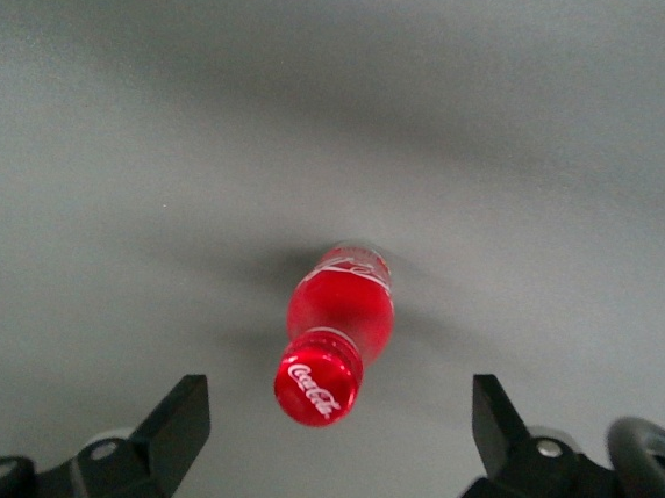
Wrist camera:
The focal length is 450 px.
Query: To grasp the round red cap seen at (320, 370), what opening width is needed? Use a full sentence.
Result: For the round red cap seen at (320, 370), the width is 0.025 m.
